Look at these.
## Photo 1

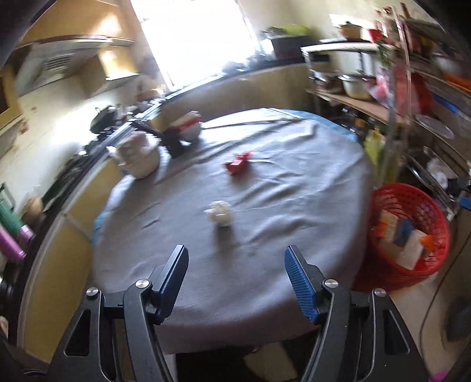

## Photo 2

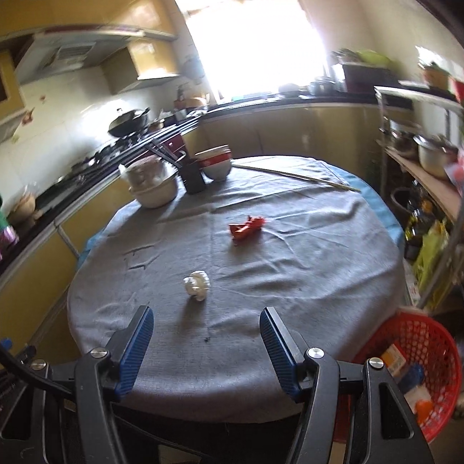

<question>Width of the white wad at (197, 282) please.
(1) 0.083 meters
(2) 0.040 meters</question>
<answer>(2)</answer>
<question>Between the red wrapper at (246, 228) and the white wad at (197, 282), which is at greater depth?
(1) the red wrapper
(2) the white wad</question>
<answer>(1)</answer>
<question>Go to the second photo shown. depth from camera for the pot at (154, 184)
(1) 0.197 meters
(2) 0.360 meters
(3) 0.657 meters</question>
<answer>(3)</answer>
